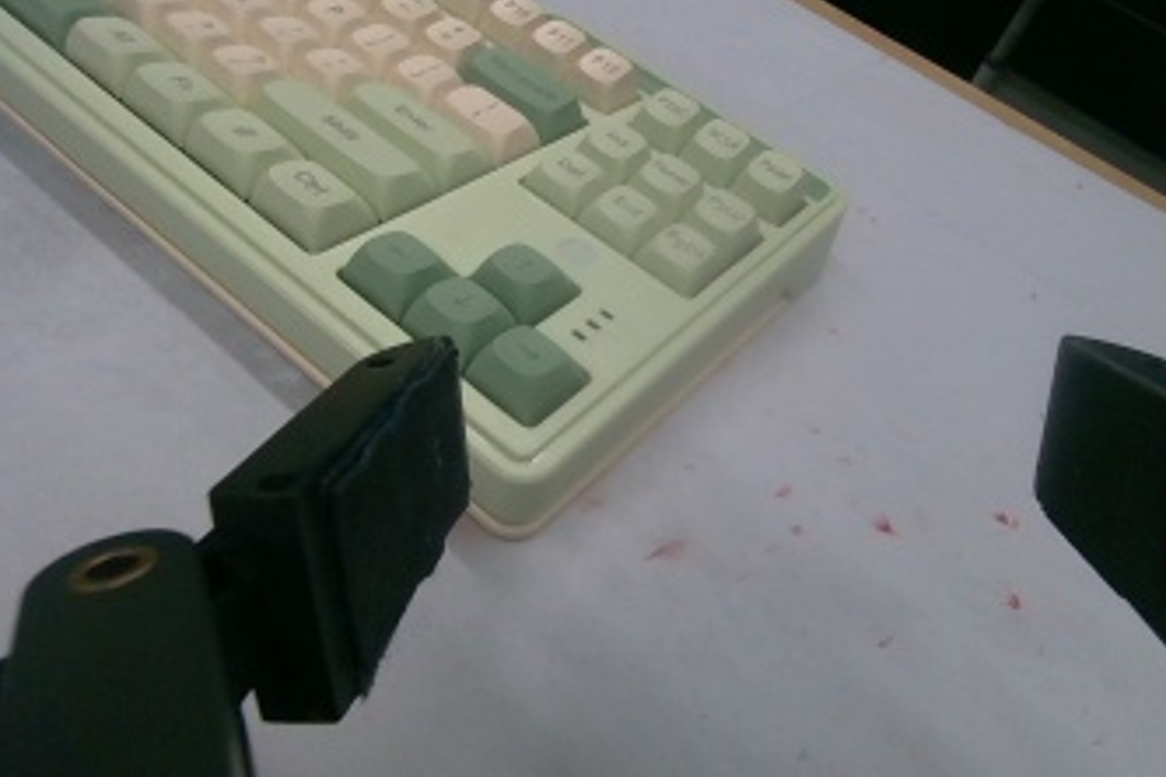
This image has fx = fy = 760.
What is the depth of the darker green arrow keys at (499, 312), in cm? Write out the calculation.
True size ≈ 5.5 cm
Opposite edges: (399, 232), (587, 383)
Size in the image = sqrt((587 - 399)^2 + (383 - 232)^2) = 241 px
Depth = focal length * true size / size in the image = 760 * 5.5 / 241 = 17.3 cm
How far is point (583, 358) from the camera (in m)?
0.17
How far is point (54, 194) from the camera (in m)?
0.18
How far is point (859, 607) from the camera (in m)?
0.17
